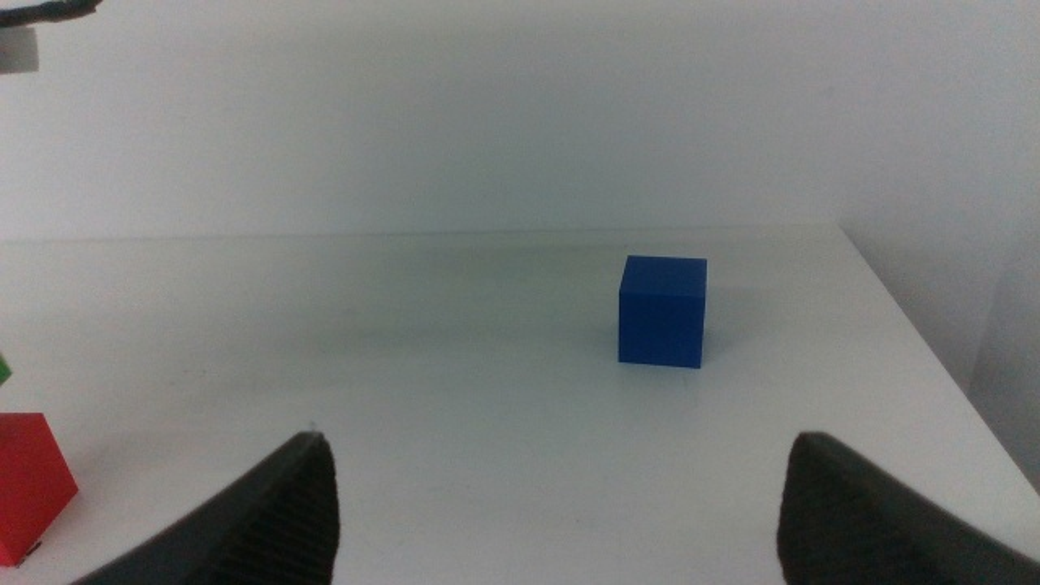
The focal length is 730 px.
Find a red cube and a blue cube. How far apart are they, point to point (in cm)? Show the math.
Red cube: at (30, 483), depth ≈ 33.8 cm
Blue cube: at (663, 312), depth ≈ 43.2 cm
Difference in the image plane ≈ 31.9 cm
Depth difference = 43.2 − 33.8 = 9.4 cm
Distance = √(difference in the image plane² + depth difference²) = √(31.9² + 9.4²) = 33.3 cm
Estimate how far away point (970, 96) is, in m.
0.57
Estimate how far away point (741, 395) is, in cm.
42.5
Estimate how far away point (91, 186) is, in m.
0.66
